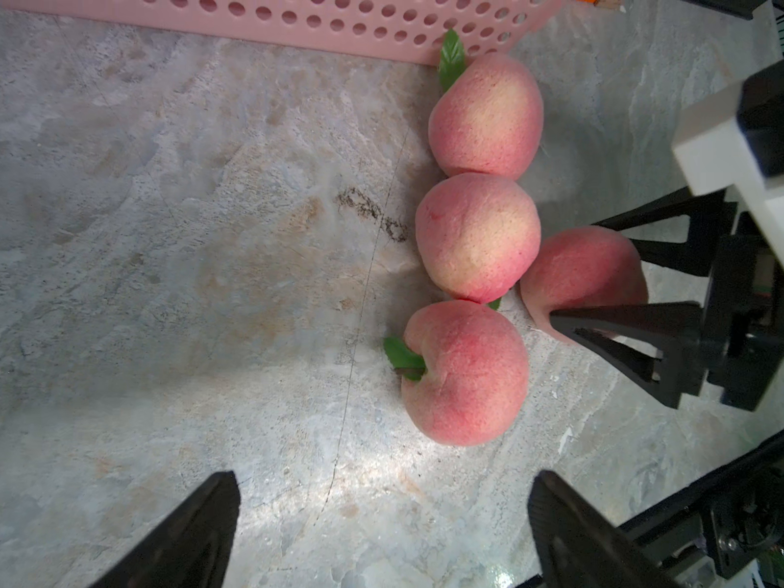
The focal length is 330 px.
**Question:** wrist cam: the peach at column 476, row 215 above or below the jaws' center line, how far
Use metres.
**Answer:** 0.044 m up

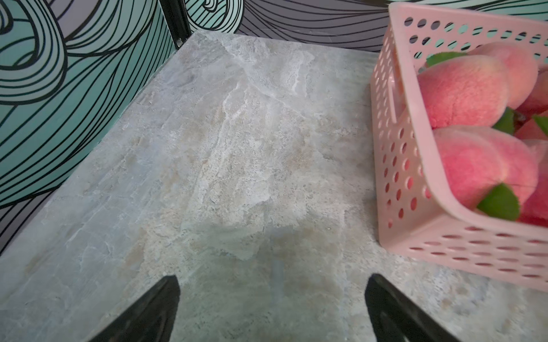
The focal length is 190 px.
**Question:** wrist cam: the pink basket at column 429, row 228 above or below the jaws' center line, how far
Use metres.
**Answer:** 0.015 m up

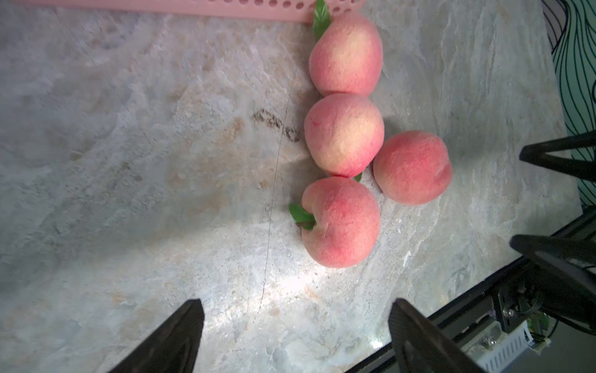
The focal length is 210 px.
**Question:** wrist cam: the peach at column 344, row 127 above or below the jaws' center line, how far
Use metres.
**Answer:** 0.051 m up

